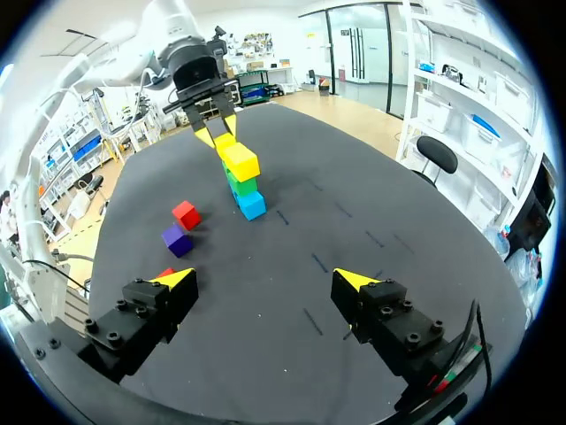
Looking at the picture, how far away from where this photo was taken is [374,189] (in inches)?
11.43

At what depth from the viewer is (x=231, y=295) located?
19.5 centimetres

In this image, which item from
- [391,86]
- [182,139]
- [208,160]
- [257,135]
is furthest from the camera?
[391,86]

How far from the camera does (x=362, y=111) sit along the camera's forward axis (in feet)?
8.976

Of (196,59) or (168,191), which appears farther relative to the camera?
(168,191)

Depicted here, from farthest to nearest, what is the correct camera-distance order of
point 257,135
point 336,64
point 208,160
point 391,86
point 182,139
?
1. point 336,64
2. point 391,86
3. point 182,139
4. point 257,135
5. point 208,160

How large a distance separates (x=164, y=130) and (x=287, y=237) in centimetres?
403.5

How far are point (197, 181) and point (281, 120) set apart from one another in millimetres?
344

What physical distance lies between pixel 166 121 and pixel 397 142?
13.421 feet

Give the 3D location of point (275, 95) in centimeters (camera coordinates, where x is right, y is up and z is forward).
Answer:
(10.6, 258.0, 380.0)

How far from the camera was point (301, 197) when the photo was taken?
296 millimetres

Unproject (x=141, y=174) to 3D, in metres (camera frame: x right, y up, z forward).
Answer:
(-0.374, 0.091, 0.445)

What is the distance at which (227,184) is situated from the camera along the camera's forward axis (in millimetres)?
346

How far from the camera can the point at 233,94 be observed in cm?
318.2

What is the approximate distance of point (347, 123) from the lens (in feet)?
7.693

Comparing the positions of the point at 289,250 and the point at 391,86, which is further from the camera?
the point at 391,86

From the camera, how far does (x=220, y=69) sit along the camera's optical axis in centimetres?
189.7

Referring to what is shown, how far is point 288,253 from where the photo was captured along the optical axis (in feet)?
0.748

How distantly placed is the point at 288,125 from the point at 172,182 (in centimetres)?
36.3

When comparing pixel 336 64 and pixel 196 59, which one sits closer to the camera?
pixel 196 59

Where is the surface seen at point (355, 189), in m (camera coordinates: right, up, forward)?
(0.145, 0.028, 0.295)

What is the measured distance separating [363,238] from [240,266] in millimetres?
165

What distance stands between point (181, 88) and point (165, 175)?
24.7 cm
